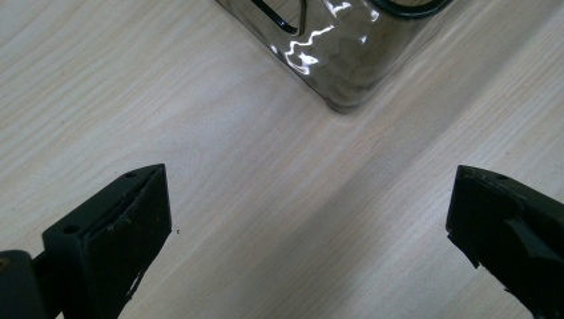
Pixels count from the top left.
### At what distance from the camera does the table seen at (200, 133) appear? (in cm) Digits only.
14.6

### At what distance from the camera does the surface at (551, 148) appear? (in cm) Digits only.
14.2

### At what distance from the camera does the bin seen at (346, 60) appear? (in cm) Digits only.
10.0

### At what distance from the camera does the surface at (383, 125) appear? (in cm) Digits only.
14.5

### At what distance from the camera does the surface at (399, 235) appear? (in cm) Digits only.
13.6

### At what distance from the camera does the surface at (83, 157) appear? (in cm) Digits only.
14.5

